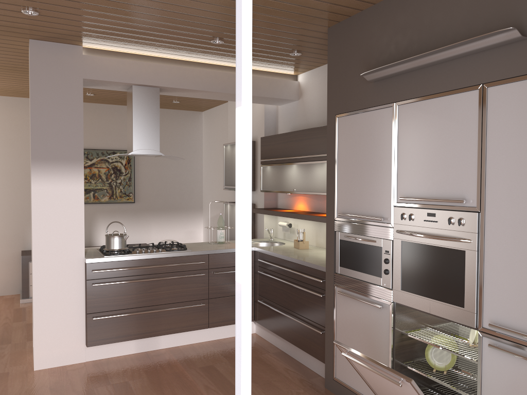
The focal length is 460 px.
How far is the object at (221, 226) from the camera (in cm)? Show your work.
Endpoints: (220, 213), (221, 243)
Real size ≈ 32.1 cm
Apparent size = √((221 − 220)² + (243 − 213)²) = 30 px
Depth = focal length × real size / apparent size = 460 × 32.1 / 30 = 492.2 cm
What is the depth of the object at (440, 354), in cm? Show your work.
Endpoints: (425, 351), (456, 361)
Real size ≈ 19.8 cm
Apparent size = √((456 − 425)² + (361 − 351)²) = 33 px
Depth = focal length × real size / apparent size = 460 × 19.8 / 33 = 276.0 cm
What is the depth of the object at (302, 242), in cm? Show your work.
Endpoints: (303, 229), (303, 249)
Real size ≈ 20.2 cm
Apparent size = 249 − 229 = 20 px
Depth = focal length × real size / apparent size = 460 × 20.2 / 20 = 464.6 cm
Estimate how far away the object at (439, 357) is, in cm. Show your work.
Endpoints: (425, 351), (455, 362)
Real size ≈ 19.7 cm
Apparent size = √((455 − 425)² + (362 − 351)²) = 32 px
Depth = focal length × real size / apparent size = 460 × 19.7 / 32 = 283.2 cm
